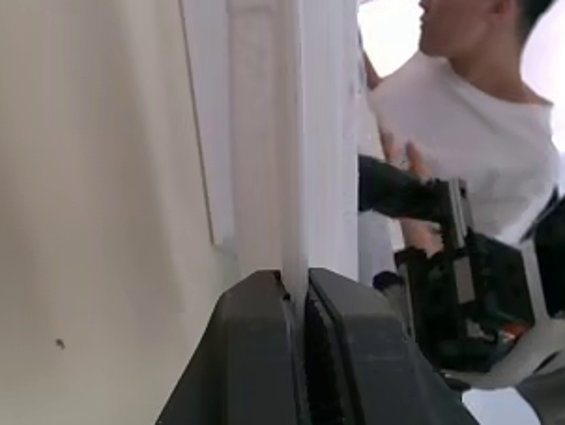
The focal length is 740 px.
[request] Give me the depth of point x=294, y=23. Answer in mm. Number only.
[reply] 93
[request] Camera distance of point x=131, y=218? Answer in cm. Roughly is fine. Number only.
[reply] 21
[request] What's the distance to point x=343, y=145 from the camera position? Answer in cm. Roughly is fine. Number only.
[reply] 11
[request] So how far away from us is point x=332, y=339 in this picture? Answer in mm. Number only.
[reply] 78
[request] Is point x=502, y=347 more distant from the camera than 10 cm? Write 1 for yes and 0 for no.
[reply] 1
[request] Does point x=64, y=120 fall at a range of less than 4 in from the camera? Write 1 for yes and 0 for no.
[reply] 0
